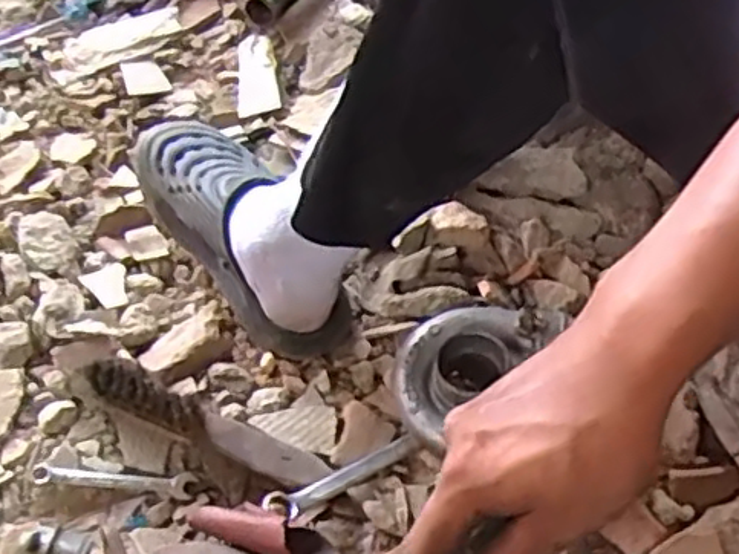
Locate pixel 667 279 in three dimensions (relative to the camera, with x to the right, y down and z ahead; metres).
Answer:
(0.115, 0.001, 0.341)

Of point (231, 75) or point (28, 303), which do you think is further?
point (231, 75)

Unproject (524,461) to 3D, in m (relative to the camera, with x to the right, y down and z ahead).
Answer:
(0.061, 0.073, 0.351)

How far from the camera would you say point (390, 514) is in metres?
0.677

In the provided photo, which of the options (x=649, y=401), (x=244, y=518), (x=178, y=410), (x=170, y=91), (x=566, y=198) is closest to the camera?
(x=649, y=401)

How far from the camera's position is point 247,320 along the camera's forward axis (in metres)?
0.769

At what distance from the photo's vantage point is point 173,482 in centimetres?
69.9

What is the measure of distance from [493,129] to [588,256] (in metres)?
0.299

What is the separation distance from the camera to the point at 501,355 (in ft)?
2.344

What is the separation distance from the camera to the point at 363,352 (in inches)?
30.60

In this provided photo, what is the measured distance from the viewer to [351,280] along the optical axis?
841 mm

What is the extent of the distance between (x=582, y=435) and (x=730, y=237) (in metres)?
0.093

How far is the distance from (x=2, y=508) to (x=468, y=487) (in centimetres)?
45.2

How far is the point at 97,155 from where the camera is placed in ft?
3.033

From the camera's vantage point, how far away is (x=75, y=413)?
72.7 centimetres

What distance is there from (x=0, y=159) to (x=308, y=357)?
40.6 centimetres

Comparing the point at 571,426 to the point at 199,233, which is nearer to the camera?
the point at 571,426

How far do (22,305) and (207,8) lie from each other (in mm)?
476

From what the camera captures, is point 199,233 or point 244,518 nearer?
point 244,518

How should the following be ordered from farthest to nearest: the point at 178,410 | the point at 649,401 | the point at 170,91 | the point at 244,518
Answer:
the point at 170,91 > the point at 178,410 > the point at 244,518 > the point at 649,401

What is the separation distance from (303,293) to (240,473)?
15.3 cm

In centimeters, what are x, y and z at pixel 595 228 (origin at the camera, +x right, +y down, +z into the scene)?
(21.7, -4.6, 84.7)

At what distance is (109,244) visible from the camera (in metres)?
0.852
